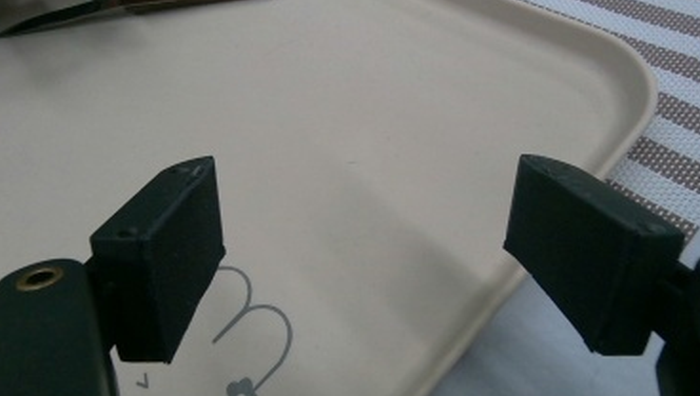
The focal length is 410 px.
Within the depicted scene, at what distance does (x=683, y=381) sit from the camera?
6.8cm

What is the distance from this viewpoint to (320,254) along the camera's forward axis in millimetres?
148

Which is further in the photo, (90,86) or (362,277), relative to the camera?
(90,86)

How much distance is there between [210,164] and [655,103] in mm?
147

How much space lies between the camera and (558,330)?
125mm

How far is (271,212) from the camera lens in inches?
6.32

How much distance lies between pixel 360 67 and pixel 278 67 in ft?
0.135

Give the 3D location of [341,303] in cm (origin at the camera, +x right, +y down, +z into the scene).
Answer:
(-0.3, 3.5, 13.8)

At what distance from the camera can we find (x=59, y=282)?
0.065 m

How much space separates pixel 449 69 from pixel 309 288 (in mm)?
111

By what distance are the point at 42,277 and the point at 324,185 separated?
0.345 ft

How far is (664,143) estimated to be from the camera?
150mm

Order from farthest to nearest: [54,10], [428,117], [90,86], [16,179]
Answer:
1. [54,10]
2. [90,86]
3. [16,179]
4. [428,117]

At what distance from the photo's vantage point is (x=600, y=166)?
0.138m

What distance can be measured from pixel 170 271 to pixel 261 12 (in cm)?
19.1

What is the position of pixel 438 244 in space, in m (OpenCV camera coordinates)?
(0.030, 0.016, 0.143)

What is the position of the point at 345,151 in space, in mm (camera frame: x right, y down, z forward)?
(-2, -19, 169)

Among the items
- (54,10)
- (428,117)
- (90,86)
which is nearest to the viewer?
(428,117)

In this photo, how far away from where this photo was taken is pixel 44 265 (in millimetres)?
69

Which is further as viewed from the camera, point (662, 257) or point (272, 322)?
point (272, 322)

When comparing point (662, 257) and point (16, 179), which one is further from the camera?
point (16, 179)

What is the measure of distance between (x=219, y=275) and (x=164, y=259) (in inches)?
3.24

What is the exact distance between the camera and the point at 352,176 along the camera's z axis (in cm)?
16.2
